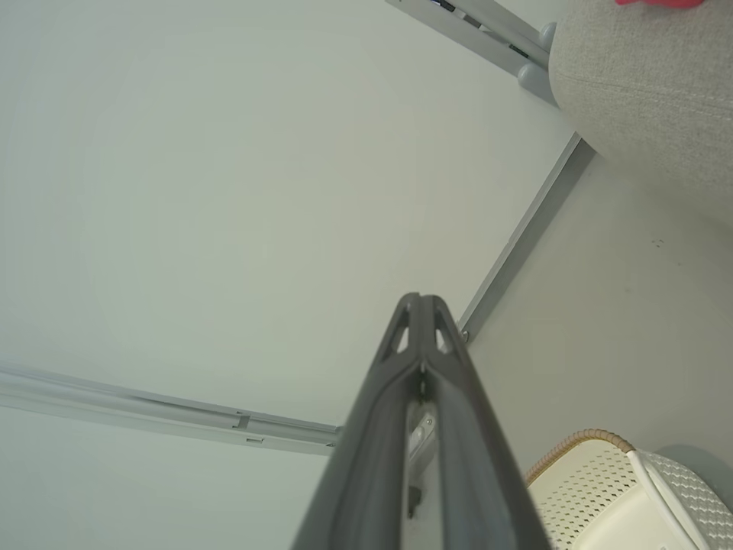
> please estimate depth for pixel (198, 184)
about 632 mm
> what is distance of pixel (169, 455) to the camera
about 810 mm
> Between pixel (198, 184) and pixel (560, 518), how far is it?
about 701 mm
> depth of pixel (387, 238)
about 734 mm
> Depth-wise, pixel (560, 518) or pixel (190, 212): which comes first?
pixel (560, 518)
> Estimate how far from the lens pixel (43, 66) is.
about 529 mm
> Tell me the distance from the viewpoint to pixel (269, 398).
about 878 mm
